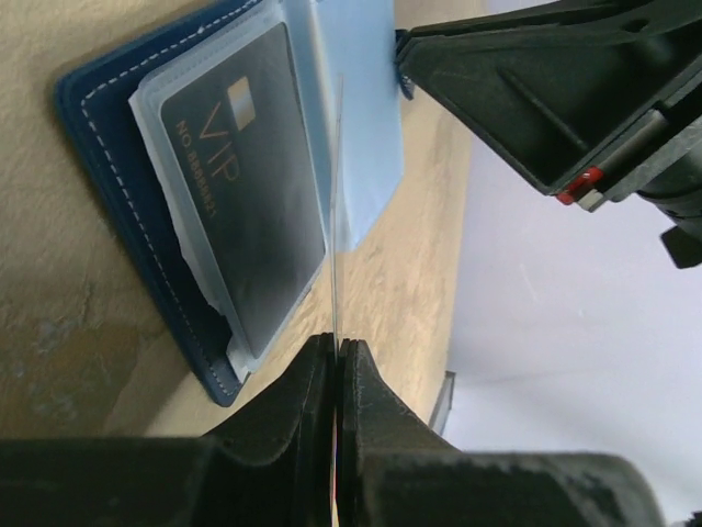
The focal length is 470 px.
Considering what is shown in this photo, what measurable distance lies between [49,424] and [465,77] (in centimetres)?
17.1

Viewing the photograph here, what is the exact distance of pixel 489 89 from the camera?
18.2 centimetres

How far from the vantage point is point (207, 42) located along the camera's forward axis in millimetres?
107

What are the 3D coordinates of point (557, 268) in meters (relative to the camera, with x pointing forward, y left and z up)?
(0.612, -0.272, -0.007)

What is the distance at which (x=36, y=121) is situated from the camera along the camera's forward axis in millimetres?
84

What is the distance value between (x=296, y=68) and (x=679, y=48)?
0.136m

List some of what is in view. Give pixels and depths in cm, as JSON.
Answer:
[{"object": "black VIP card", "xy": [242, 198], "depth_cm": 12.8}]

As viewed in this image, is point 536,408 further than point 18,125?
Yes

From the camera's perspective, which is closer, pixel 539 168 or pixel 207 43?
pixel 207 43

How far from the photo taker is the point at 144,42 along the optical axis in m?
0.095

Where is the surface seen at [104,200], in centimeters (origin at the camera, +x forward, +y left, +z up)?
(9.8, 5.0, 1.3)

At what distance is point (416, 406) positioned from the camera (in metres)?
0.512

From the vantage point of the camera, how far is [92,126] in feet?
0.287

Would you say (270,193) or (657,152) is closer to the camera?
(270,193)

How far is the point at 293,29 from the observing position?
13.4cm

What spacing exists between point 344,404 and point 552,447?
0.794 m

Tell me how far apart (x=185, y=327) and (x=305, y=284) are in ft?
0.184

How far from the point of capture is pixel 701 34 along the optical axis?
0.522ft
